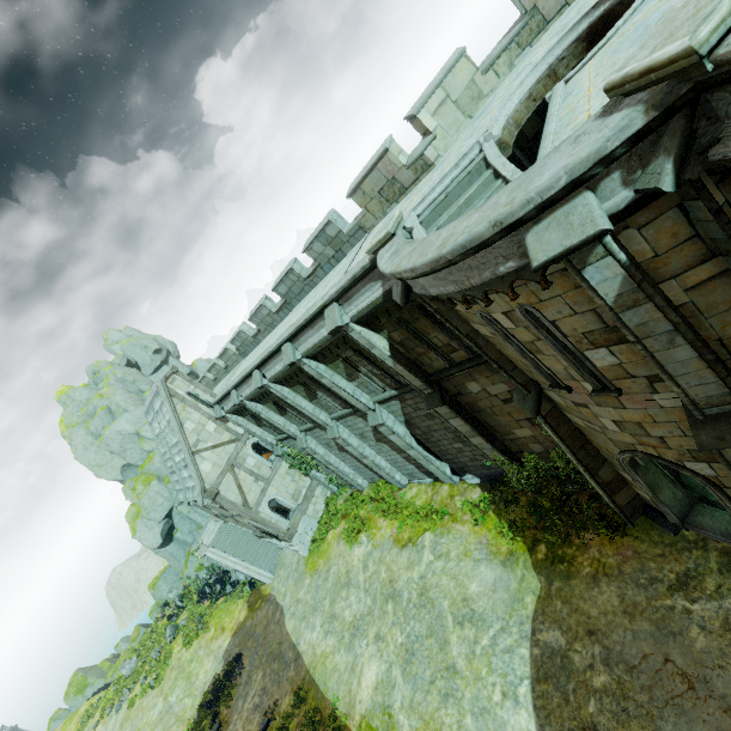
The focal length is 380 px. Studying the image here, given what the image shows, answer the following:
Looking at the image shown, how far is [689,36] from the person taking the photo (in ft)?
9.92

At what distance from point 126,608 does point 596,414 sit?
318 ft

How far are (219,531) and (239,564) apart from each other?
3.48 metres

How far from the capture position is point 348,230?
1421 cm

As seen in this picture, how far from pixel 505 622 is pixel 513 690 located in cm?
177

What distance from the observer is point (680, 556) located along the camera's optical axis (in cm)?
1002

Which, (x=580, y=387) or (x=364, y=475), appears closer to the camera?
(x=580, y=387)

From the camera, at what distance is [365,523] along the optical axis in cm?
2097

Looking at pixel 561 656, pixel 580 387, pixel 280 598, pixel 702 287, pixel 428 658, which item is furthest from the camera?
pixel 280 598

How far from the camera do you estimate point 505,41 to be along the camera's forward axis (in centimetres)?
1045

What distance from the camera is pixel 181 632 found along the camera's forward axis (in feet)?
100

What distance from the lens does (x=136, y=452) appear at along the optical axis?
35209mm

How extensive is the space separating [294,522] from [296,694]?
8.60 m

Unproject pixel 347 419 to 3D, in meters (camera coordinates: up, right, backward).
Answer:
(-2.58, -0.88, -18.50)

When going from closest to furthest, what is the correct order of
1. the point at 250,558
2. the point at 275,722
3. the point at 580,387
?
the point at 580,387
the point at 275,722
the point at 250,558

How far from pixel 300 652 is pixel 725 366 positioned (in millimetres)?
21884

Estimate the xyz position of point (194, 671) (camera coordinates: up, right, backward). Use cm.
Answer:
(-2123, -1188, -2665)

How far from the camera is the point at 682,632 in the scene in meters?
9.09

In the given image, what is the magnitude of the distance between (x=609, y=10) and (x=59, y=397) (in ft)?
168

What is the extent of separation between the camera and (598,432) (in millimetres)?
8816

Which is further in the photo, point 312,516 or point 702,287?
point 312,516

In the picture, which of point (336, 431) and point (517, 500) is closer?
point (517, 500)

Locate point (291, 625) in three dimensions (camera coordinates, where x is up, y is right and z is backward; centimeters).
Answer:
(-1446, -415, -2144)
